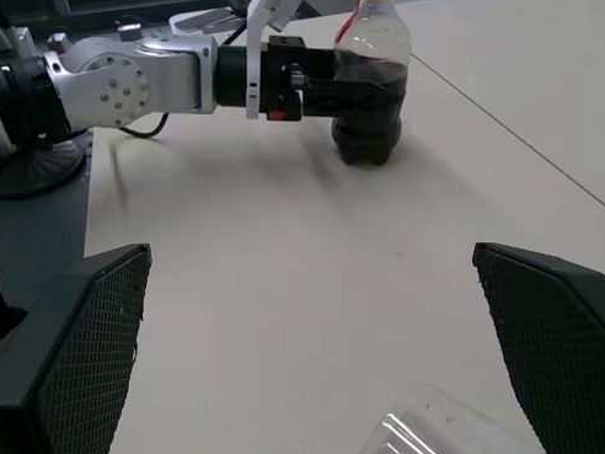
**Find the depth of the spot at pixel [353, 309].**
Roughly 319 mm

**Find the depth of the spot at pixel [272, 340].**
Roughly 300 mm

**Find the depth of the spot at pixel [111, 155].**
Roughly 457 mm

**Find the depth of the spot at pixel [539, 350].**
Roughly 85 mm

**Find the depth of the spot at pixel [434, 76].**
Roughly 570 mm

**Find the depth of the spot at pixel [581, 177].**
Roughly 421 mm

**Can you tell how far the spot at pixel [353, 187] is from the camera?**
Roughly 417 mm

